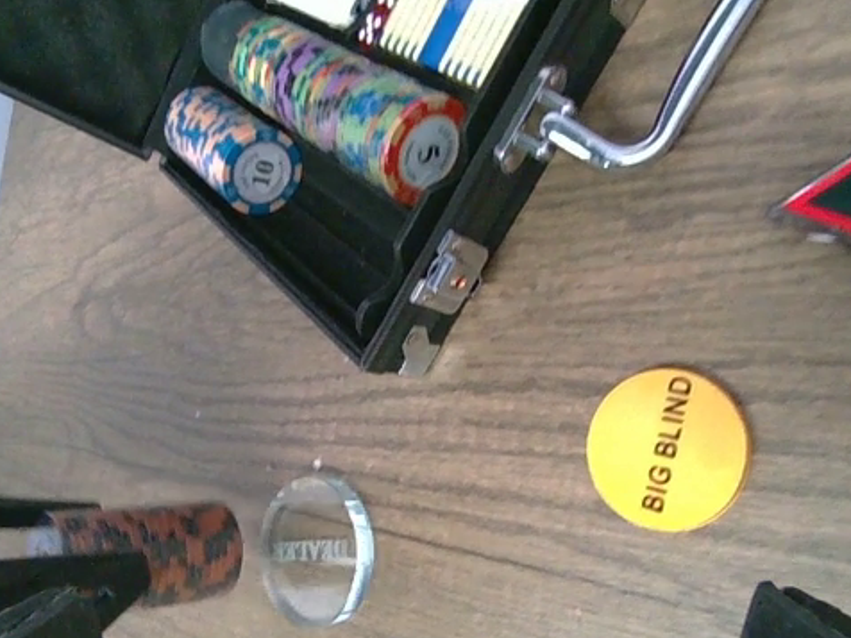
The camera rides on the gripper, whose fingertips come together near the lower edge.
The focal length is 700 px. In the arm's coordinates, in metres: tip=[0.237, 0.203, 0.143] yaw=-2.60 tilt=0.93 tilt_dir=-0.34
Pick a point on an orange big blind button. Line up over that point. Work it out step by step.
Orange big blind button: pixel (669, 436)
Spot straight below the gripper: (728, 587)
Error right in the image ≈ -0.012 m
Error up in the image ≈ 0.042 m
Image right, in the arm's axes = (cos(yaw), sin(yaw)) = (cos(-2.60), sin(-2.60)) = (-0.857, -0.516)
Image up, in the arm's axes = (-sin(yaw), cos(yaw)) = (0.516, -0.857)
Move = error right × image right + error up × image up = -0.012 × (-0.857, -0.516) + 0.042 × (0.516, -0.857) = (0.032, -0.030) m
New position = tip + move = (0.237, 0.203) + (0.032, -0.030) = (0.269, 0.173) m
Length of the move = √(0.032² + (-0.030)²) = 0.044 m
Already lined up (within 0.02 m)? 0.044 ≥ 0.02, so no
